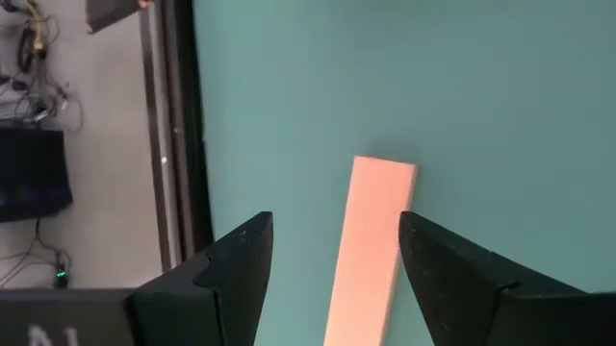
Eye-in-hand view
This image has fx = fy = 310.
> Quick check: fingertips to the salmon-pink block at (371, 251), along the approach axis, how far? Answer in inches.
1.3 in
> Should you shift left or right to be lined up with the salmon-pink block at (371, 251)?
right
